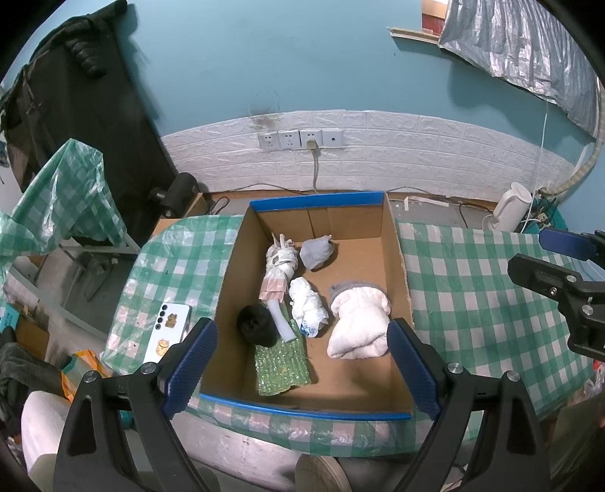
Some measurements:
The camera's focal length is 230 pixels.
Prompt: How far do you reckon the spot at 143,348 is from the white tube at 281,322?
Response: 12 in

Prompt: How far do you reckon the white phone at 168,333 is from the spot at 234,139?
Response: 31 in

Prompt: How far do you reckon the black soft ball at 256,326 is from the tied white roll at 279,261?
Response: 4 in

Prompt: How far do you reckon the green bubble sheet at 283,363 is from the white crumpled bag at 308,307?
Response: 3 in

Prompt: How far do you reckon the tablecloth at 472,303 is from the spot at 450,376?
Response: 15 in

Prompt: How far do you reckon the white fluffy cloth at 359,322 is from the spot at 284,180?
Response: 34 in

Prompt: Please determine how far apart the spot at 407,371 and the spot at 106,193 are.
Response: 29 in

